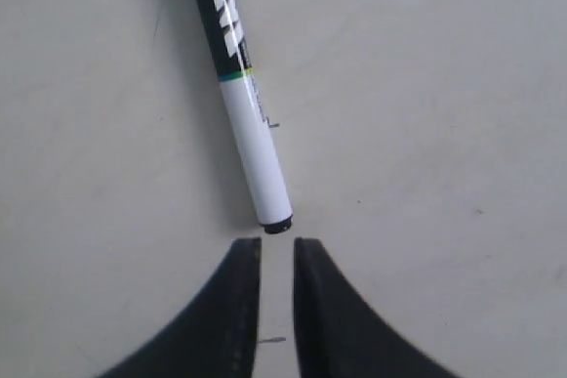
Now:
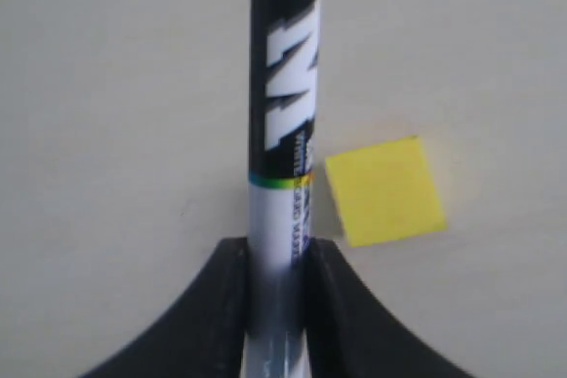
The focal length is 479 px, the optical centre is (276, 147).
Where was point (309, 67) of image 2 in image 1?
moved
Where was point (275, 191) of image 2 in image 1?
moved
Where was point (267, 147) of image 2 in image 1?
moved
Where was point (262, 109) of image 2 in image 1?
moved
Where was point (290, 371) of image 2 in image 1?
moved
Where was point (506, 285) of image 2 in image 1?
out of view
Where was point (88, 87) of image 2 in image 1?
out of view
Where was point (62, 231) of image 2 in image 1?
out of view
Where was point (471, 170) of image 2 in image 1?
out of view
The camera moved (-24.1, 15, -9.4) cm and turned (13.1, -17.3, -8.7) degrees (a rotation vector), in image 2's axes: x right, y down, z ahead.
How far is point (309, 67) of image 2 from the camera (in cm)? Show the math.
Match in image 1: it moved, so can't triangulate
Depth ≈ 8.8 cm
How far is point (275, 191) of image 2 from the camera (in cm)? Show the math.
Match in image 1: it moved, so can't triangulate
Depth ≈ 9.5 cm
